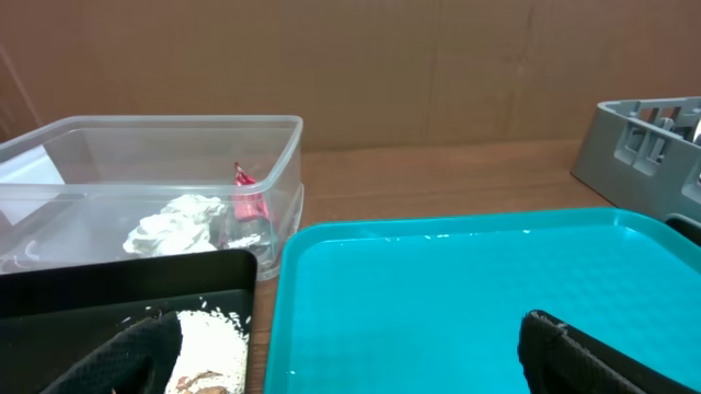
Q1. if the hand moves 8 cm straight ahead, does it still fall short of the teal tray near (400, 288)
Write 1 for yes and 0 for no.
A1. 1

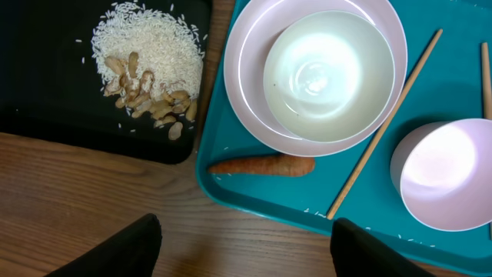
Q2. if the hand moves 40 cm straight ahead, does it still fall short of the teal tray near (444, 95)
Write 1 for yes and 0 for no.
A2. 0

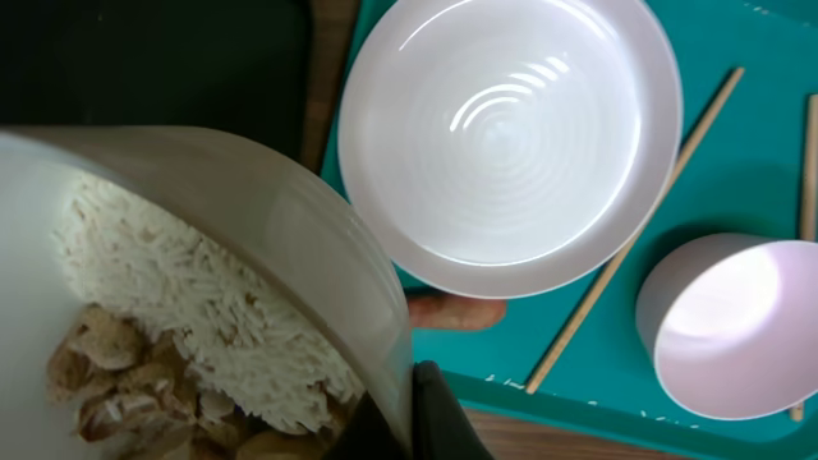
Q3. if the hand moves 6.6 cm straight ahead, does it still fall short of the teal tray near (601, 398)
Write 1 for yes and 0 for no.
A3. 1

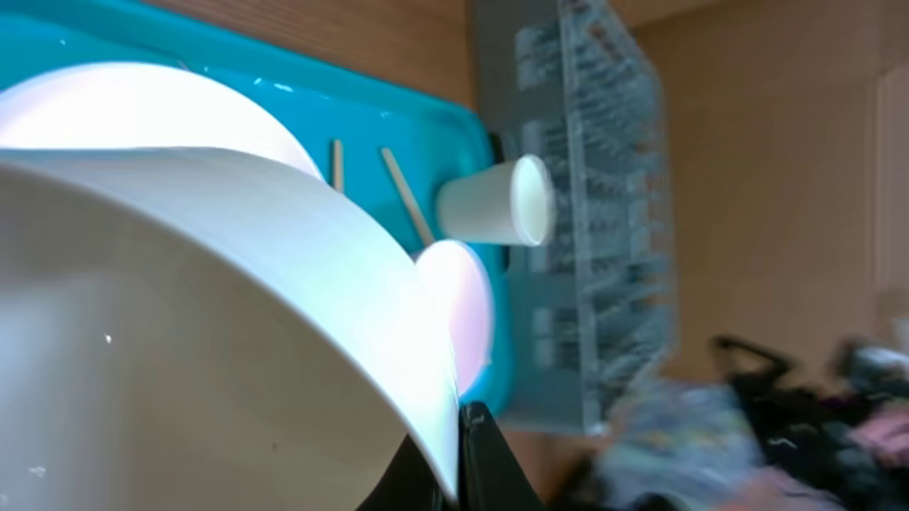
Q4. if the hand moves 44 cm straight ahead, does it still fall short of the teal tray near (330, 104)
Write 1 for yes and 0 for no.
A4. 0

